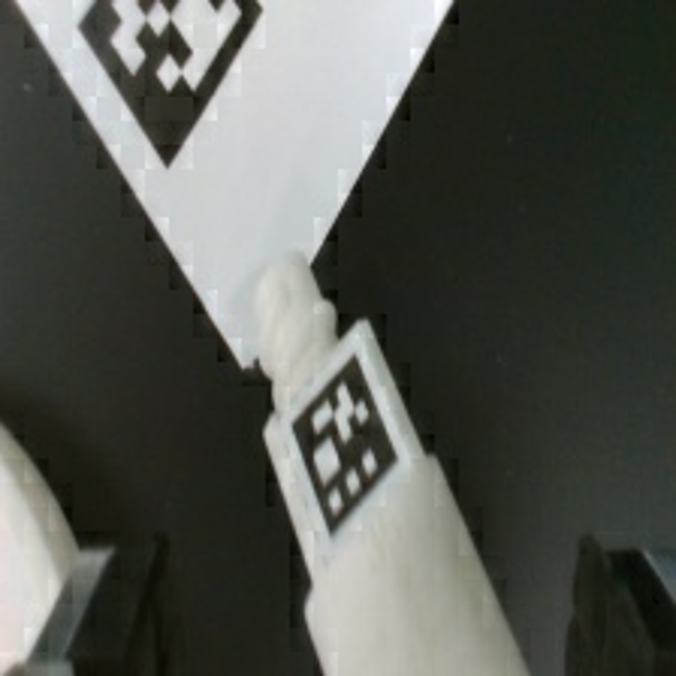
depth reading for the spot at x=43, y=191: 16.6 centimeters
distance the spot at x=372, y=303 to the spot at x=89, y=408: 9.5 centimeters
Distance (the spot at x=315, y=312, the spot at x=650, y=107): 13.4 centimeters
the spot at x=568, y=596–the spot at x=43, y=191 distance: 19.0 centimeters
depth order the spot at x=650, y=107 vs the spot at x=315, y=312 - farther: the spot at x=650, y=107
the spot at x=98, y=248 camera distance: 16.3 centimeters
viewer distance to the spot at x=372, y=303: 16.3 centimeters
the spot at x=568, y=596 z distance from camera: 15.0 centimeters
